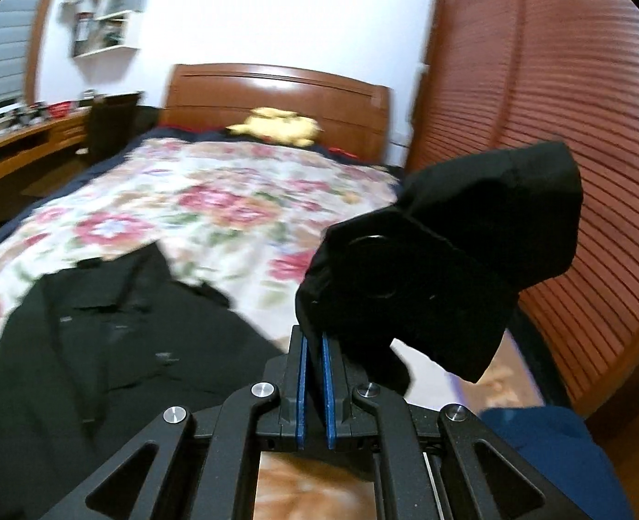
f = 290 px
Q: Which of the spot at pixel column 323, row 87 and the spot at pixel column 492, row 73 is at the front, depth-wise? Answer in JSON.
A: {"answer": "spot at pixel column 492, row 73"}
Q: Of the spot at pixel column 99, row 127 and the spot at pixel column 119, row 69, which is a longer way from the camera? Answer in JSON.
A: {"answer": "spot at pixel column 119, row 69"}
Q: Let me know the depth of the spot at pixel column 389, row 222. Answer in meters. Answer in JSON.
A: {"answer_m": 0.08}
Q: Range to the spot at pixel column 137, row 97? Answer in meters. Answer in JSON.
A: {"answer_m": 1.21}
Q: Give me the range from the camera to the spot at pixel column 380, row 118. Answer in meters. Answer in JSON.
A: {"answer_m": 1.63}
